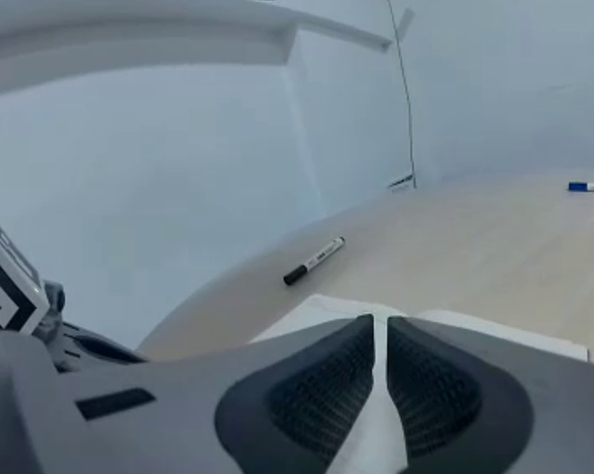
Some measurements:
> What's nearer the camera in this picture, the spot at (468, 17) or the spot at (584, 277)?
the spot at (584, 277)
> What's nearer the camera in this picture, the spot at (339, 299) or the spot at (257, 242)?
the spot at (339, 299)
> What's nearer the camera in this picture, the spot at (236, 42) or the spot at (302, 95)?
the spot at (236, 42)
